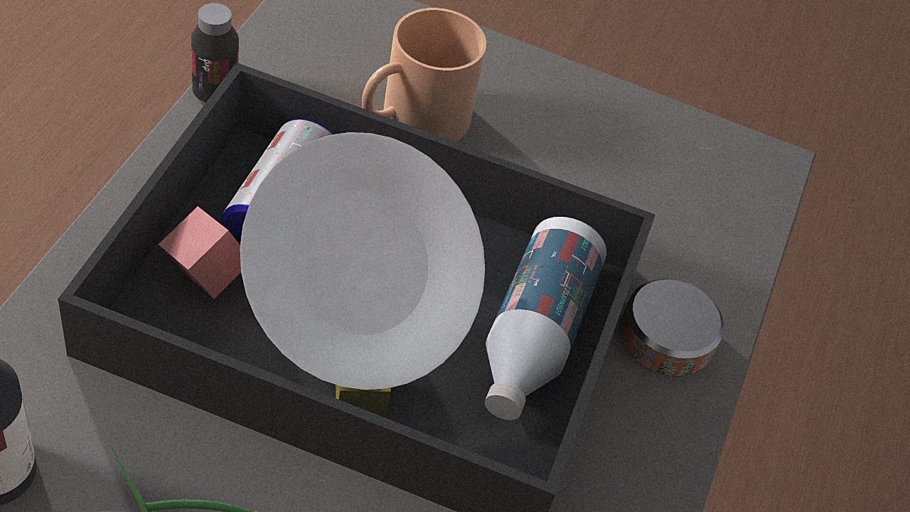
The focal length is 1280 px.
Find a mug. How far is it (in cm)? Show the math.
Pixel: (428, 86)
Edges: (391, 53), (477, 84)
Apparent size = √((477 − 391)² + (84 − 53)²) = 91 px
Real size ≈ 8.5 cm
Distance from the camera = focal length × real size / apparent size = 1280 × 8.5 / 91 = 119.6 cm
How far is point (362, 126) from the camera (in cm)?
114.7
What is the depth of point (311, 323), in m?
0.989
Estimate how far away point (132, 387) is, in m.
1.012
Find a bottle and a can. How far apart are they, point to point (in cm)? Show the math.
Bottle: pixel (542, 311), depth ≈ 102.9 cm
Can: pixel (671, 327), depth ≈ 108.3 cm
Difference in the image plane ≈ 11.4 cm
Depth difference = 108.3 − 102.9 = 5.4 cm
Distance = √(difference in the image plane² + depth difference²) = √(11.4² + 5.4²) = 12.6 cm
